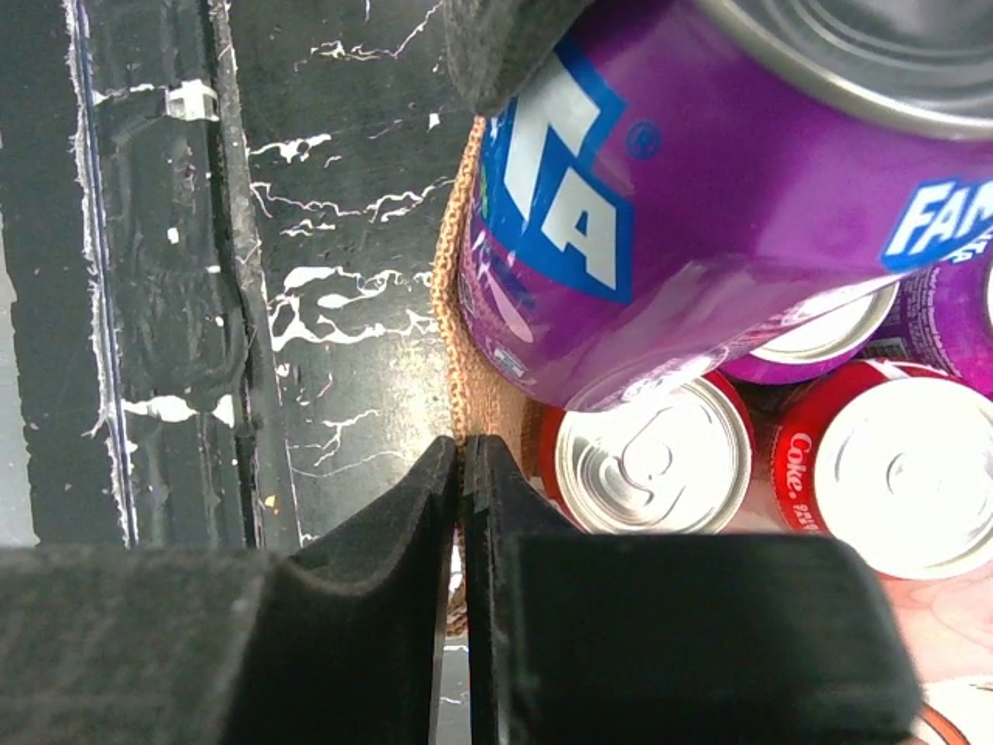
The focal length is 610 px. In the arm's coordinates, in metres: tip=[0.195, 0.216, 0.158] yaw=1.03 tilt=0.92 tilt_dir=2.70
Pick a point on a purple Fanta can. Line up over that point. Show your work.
Purple Fanta can: at (711, 163)
Where the gripper would land: (464, 446)
Gap right in the picture ≈ 0.038 m
Gap up in the picture ≈ 0.034 m
Picture right, in the arm's axes = (cos(yaw), sin(yaw)) = (cos(1.03), sin(1.03)) = (0.515, 0.857)
Picture up, in the arm's axes = (-sin(yaw), cos(yaw)) = (-0.857, 0.515)
Move = gap right × picture right + gap up × picture up = 0.038 × (0.515, 0.857) + 0.034 × (-0.857, 0.515) = (-0.010, 0.050) m
New position = tip + move = (0.195, 0.216) + (-0.010, 0.050) = (0.185, 0.266) m
Length of the move = √((-0.010)² + 0.050²) = 0.051 m
Lined up to begin with (within 0.02 m)? 0.051 ≥ 0.02, so no
